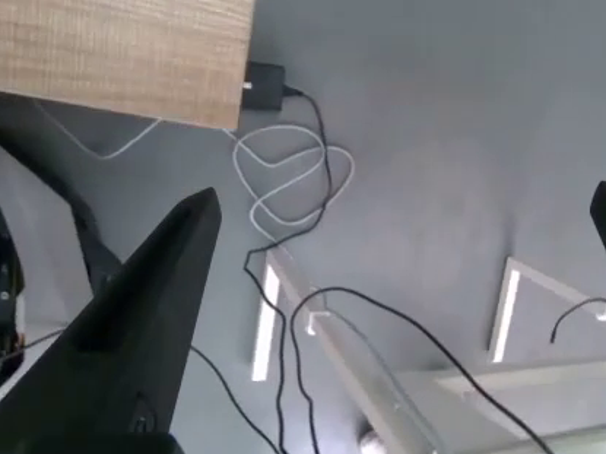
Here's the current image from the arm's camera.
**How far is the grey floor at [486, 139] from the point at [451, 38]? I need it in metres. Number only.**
0.28

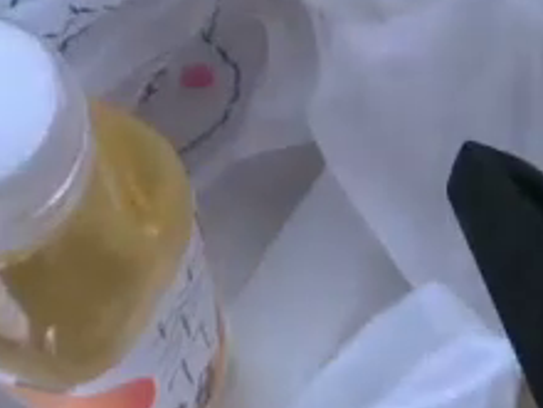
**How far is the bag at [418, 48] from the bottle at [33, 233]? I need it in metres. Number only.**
0.17

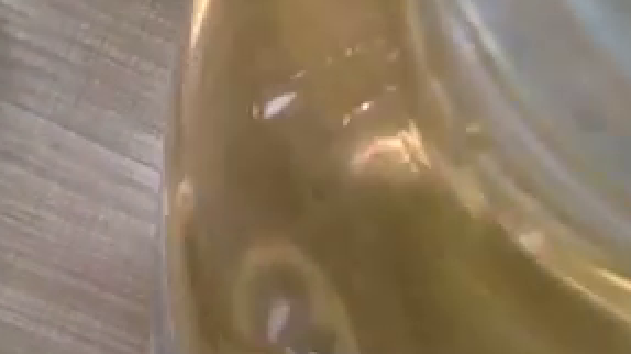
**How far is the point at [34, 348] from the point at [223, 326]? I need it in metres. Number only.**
0.05

